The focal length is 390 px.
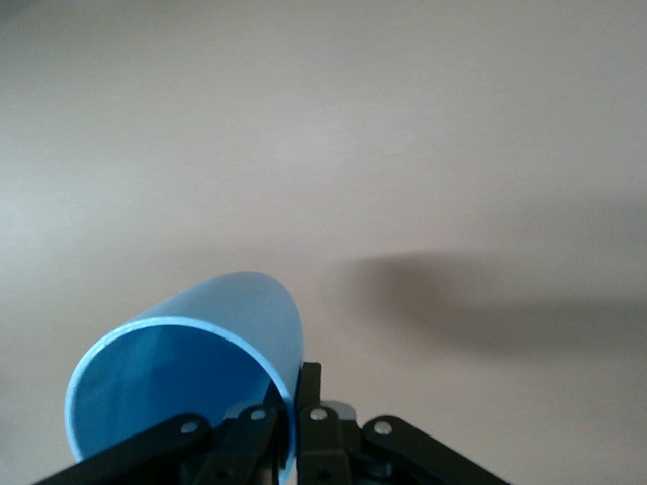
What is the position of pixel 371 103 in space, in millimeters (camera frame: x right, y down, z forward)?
(35, -107, 298)

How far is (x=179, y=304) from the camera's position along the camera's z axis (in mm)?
135

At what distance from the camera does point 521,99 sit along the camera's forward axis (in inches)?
10.25

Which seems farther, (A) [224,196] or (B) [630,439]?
(A) [224,196]

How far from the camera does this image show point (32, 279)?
500 millimetres

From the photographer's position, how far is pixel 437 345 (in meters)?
0.314

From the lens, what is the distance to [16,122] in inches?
17.96

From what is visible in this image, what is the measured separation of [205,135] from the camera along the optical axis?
36.0 cm

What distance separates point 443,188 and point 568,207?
0.083 metres

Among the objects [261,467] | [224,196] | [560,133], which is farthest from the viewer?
[224,196]

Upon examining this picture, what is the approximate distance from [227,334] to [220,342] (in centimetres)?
9.3

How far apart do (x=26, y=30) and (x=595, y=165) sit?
557 millimetres

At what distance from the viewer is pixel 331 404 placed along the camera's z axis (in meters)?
0.131

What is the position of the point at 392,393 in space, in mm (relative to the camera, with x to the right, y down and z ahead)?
(58, 129, 337)

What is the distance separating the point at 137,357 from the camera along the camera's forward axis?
0.513 ft

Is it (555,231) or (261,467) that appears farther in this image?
(555,231)

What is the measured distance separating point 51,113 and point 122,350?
0.410 m

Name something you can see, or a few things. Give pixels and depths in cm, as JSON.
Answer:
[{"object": "cup", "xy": [188, 378], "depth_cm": 17.8}]
